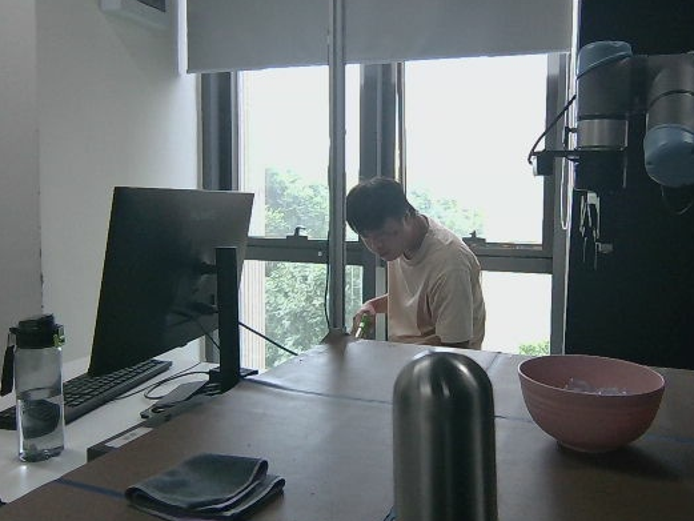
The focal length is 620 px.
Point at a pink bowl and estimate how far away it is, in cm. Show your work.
Position in the image: (588, 421)
Endpoints: (525, 403), (660, 403)
Apparent size = 660 - 525 = 135 px
True size: about 17.1 cm
Depth = focal length * true size / apparent size = 620 * 17.1 / 135 = 78.5 cm
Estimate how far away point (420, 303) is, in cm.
205.2
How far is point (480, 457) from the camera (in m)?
0.136
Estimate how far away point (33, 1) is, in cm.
210.8
